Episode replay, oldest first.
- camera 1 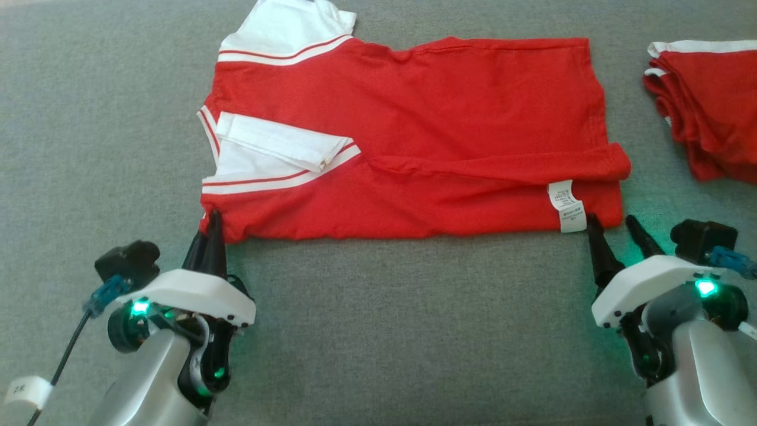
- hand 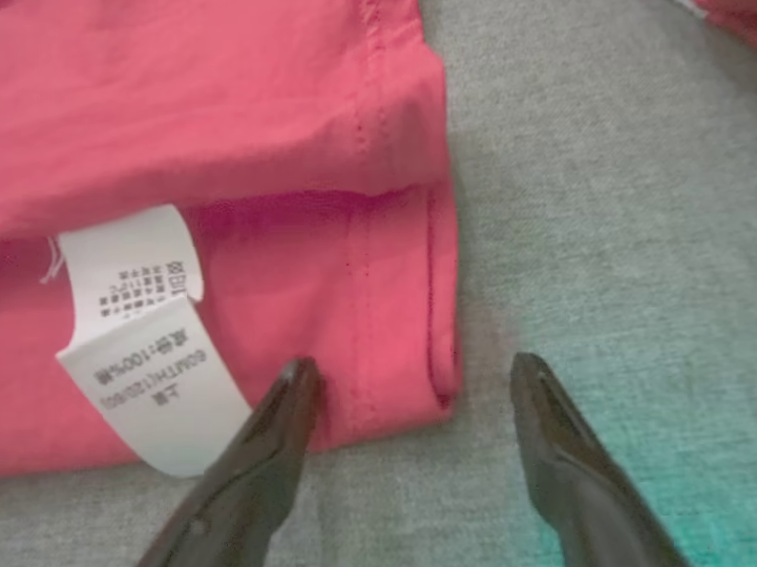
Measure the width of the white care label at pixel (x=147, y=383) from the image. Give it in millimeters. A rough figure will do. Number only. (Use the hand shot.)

25

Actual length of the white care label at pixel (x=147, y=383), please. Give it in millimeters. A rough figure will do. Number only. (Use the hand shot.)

56

